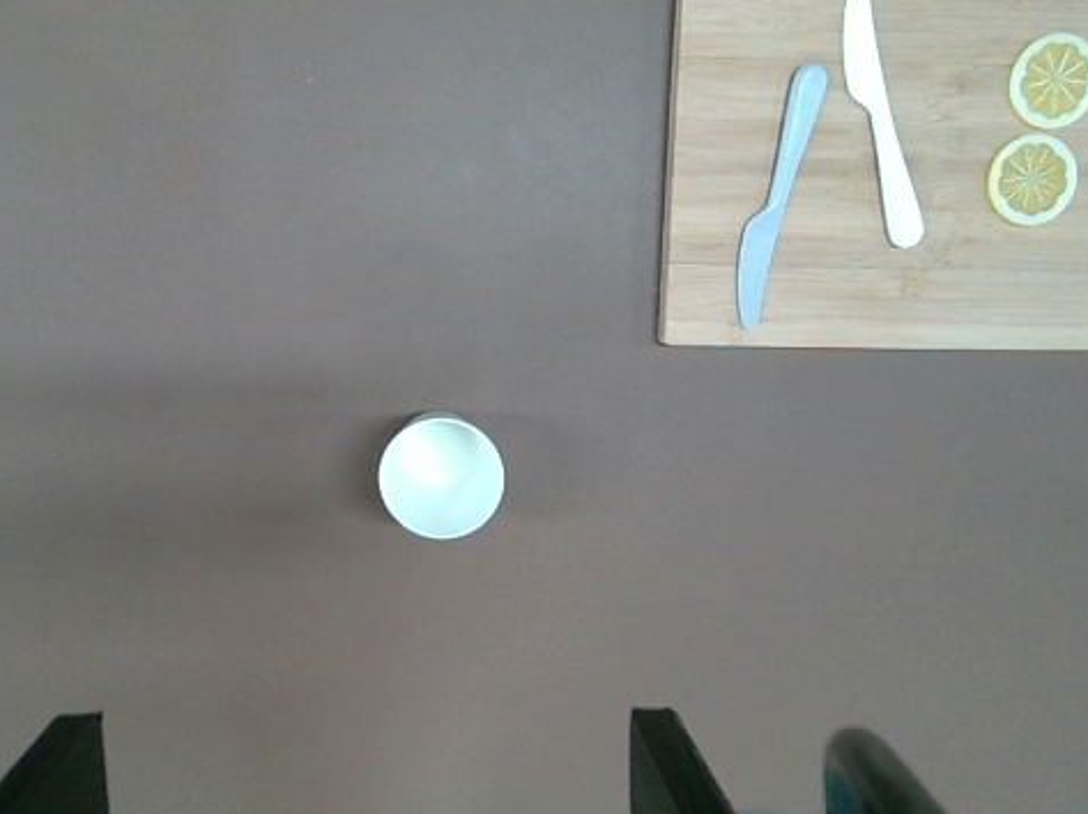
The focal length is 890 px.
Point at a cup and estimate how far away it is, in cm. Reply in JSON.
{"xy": [438, 465], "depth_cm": 54.1}
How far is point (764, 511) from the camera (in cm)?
63.5
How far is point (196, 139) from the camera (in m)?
0.591
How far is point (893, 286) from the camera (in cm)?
60.0
